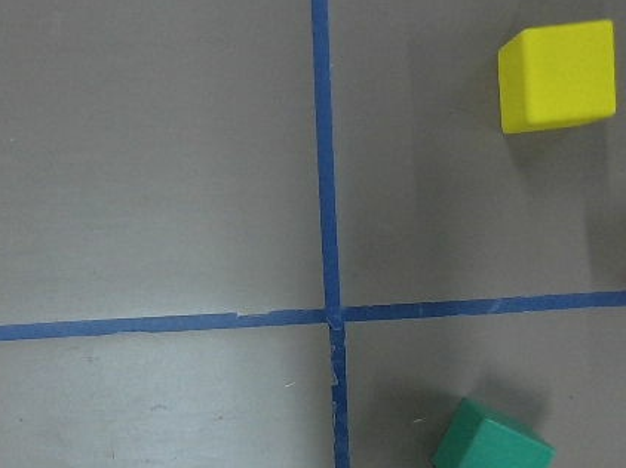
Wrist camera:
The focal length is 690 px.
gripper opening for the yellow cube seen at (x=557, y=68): 0.062m
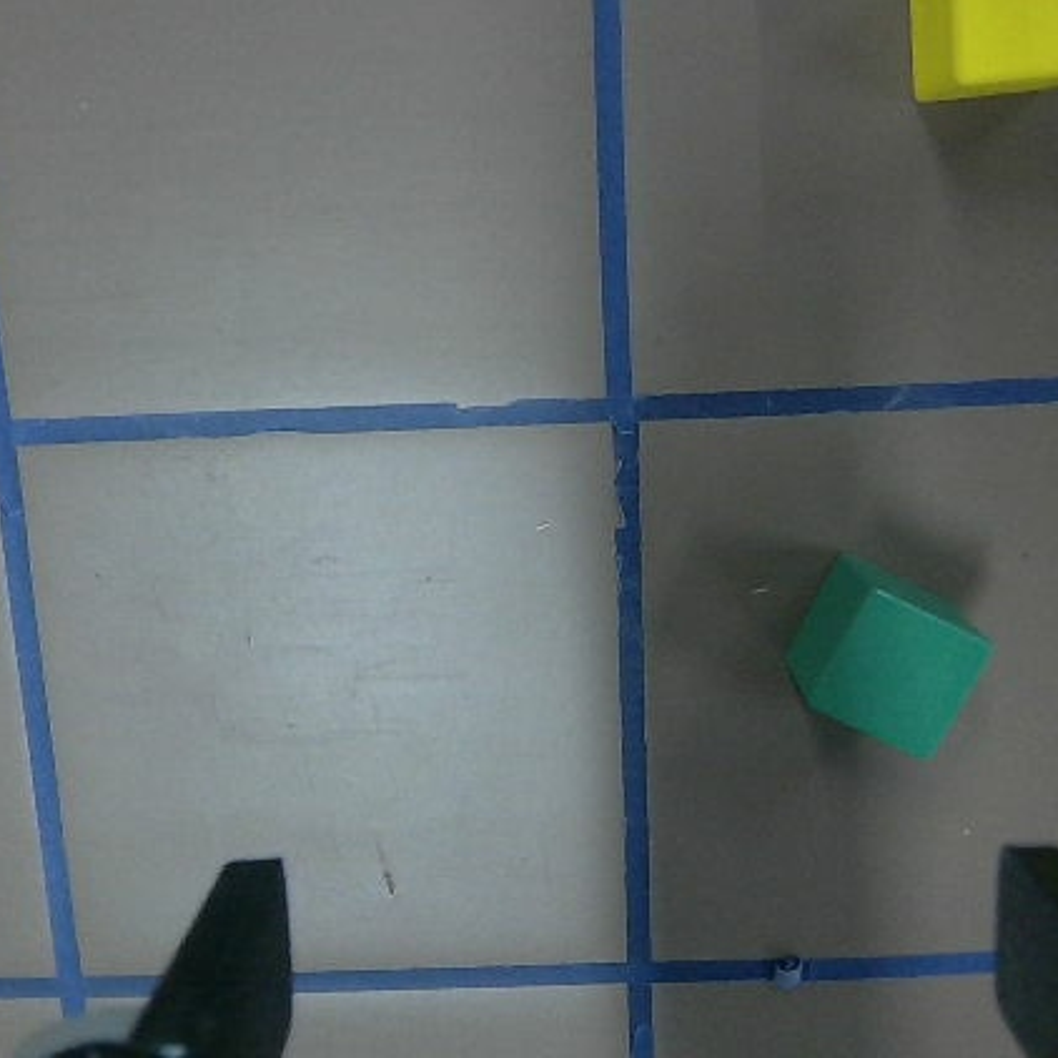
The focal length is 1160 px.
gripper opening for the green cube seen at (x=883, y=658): 0.062m
